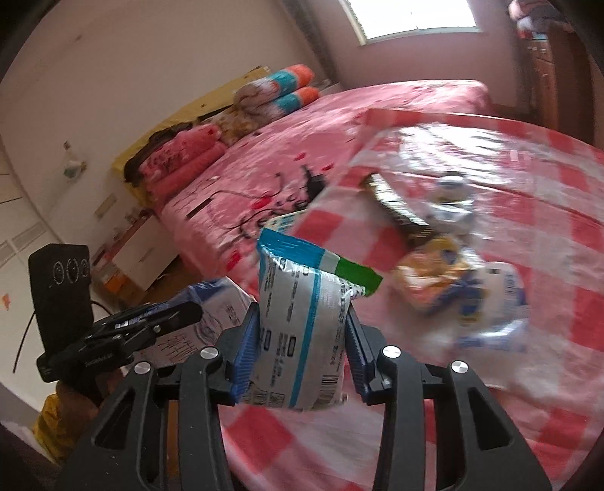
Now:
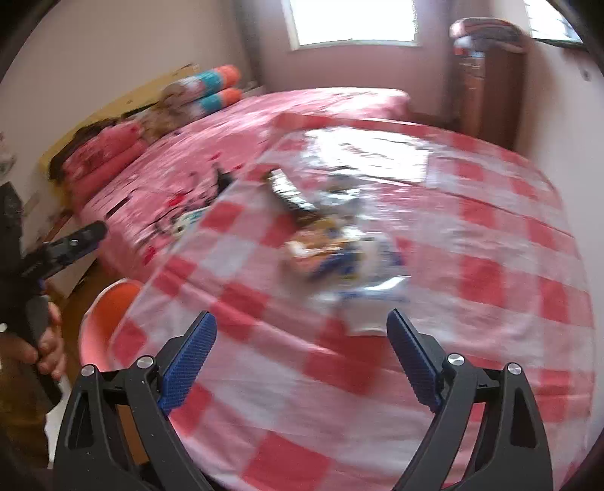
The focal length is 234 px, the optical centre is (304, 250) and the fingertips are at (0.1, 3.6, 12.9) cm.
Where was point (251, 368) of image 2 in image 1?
[343, 415]
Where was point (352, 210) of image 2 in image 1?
[466, 227]
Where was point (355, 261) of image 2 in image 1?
[479, 299]
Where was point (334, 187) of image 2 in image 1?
[445, 197]
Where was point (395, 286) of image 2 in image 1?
[518, 332]
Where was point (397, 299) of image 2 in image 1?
[521, 350]
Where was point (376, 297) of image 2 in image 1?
[499, 347]
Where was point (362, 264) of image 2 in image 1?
[486, 303]
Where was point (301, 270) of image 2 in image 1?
[416, 304]
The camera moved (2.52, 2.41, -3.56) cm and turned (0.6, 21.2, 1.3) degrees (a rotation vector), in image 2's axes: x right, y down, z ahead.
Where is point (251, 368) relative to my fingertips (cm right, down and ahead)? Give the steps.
In image 1: (343, 415)
Lens distortion: too large to triangulate
Estimated depth ≈ 17.6 cm
Right of the camera ≈ -4.4 cm
Down from the camera ≈ 10.0 cm
From the fingertips = (right, down, depth) - fingertips = (-4.4, 10.0, 17.6) - (0.1, 3.6, 12.9) = (-4.5, 6.4, 4.7) cm
Would closing now pinch that exact spot? no
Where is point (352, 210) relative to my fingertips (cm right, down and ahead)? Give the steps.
In image 1: (466, 227)
Lens distortion: too large to triangulate
Estimated depth ≈ 26.8 cm
Right of the camera ≈ 5.6 cm
Down from the camera ≈ -4.7 cm
From the fingertips = (right, down, depth) - fingertips = (5.6, -4.7, 26.8) - (0.1, 3.6, 12.9) = (5.5, -8.3, 13.9) cm
Would closing now pinch that exact spot? no
